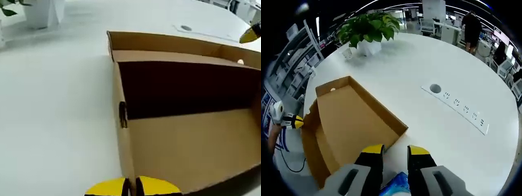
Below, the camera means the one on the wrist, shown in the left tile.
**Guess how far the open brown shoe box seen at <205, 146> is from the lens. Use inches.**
About 8.6in

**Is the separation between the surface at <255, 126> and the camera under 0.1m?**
No

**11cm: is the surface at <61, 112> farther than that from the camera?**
Yes

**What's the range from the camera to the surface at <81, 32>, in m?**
About 0.426m

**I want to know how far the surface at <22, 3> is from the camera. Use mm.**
About 321mm

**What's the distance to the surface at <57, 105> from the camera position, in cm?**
About 25.3cm

